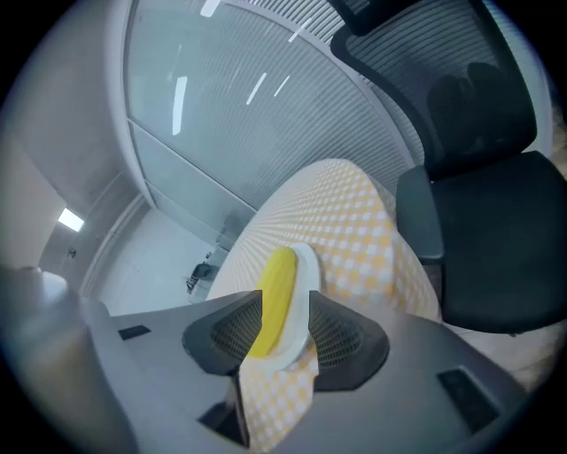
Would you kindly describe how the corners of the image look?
The corners are dark, as the view is framed by a rounded fisheye border.
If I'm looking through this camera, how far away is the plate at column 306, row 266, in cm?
18.3cm.
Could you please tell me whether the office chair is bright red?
No, it isn't.
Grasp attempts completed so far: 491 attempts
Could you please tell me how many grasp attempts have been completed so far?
So far, 491 grasp attempts have been completed.
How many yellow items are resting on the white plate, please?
Just one.
